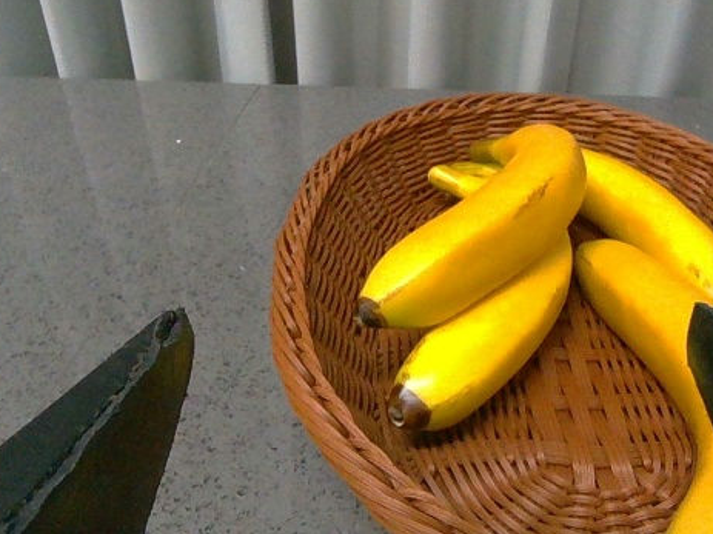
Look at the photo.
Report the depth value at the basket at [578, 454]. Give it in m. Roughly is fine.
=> 0.25 m, roughly.
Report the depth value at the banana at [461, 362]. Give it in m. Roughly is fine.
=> 0.25 m, roughly.
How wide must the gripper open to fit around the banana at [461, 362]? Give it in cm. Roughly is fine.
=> Roughly 3 cm.
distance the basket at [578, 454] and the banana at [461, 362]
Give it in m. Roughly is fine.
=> That's roughly 0.06 m.
